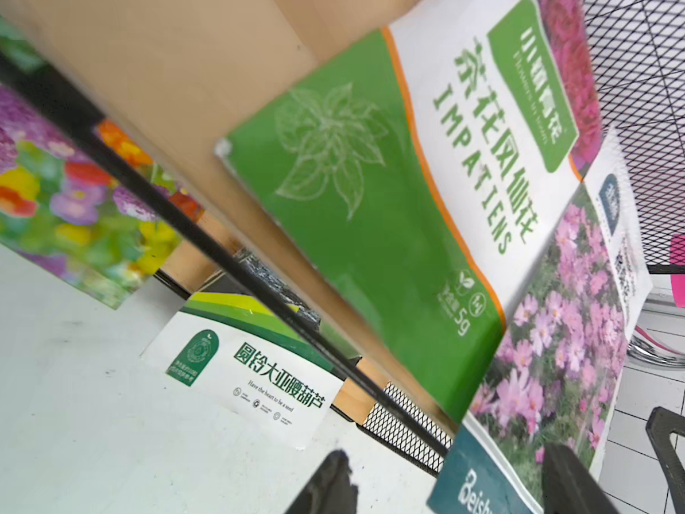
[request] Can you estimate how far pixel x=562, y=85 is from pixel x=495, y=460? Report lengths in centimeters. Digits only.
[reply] 13.0
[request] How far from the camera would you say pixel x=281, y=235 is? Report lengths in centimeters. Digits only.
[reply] 8.0
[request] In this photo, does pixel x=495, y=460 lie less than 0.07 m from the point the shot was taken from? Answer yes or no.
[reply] No
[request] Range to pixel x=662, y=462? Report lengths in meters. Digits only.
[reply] 0.167
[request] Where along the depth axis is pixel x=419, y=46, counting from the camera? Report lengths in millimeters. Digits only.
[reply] 94
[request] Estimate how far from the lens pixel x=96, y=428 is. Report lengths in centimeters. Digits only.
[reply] 22.1
